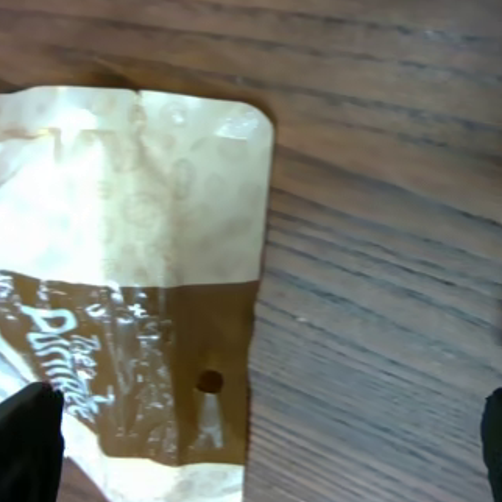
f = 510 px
How far forward of the tool tip is the packet at x=53, y=220, along the tool axis? Answer: 1.5 inches
Which way to the packet at x=53, y=220 from the tool tip, left or right? Answer: left
Check the wrist cam and decide if the hand goes up or down to aim at the packet at x=53, y=220. Answer: up
